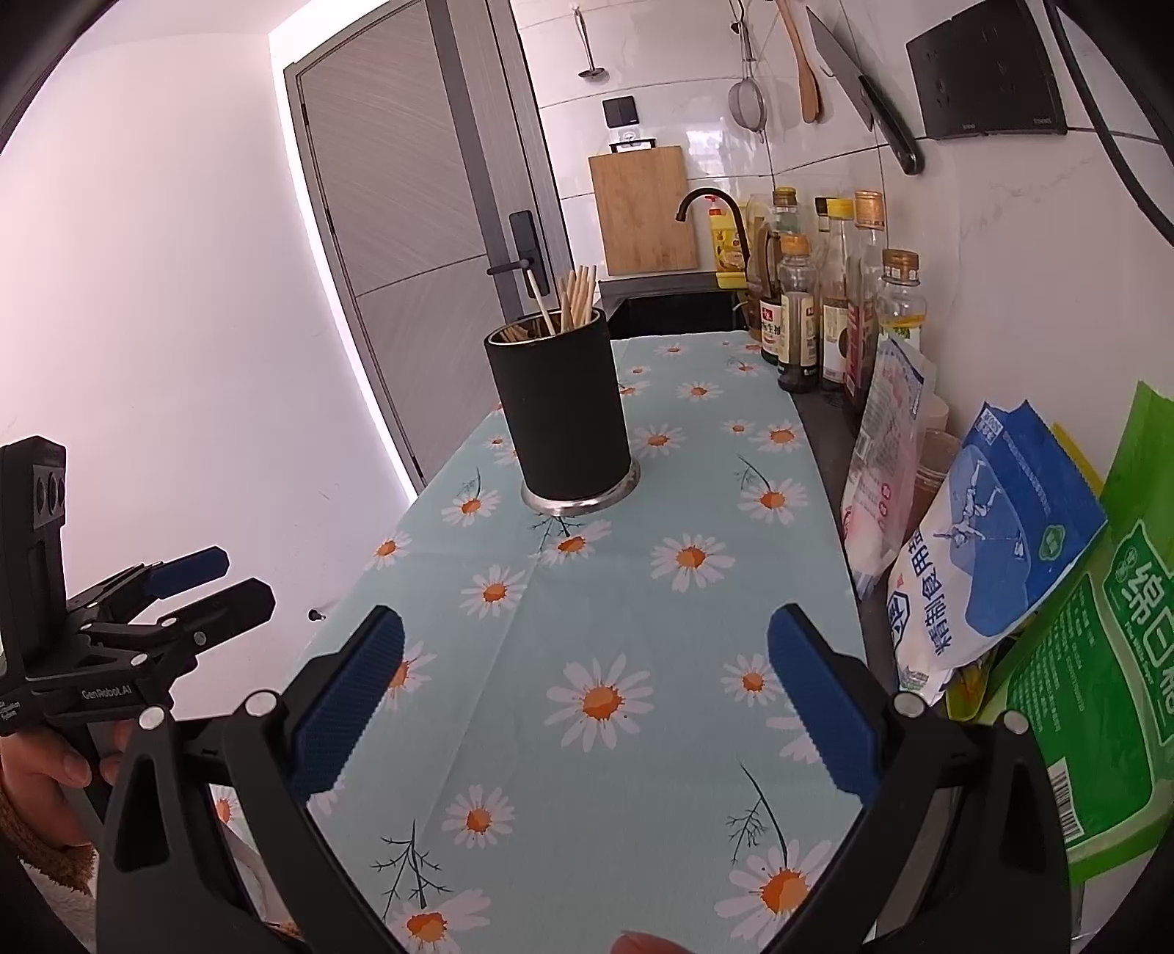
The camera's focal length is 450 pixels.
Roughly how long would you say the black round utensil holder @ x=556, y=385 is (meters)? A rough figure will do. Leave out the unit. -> 0.19
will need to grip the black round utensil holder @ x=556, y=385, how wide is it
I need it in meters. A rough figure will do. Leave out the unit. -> 0.10
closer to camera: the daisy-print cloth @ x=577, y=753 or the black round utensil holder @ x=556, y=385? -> daisy-print cloth
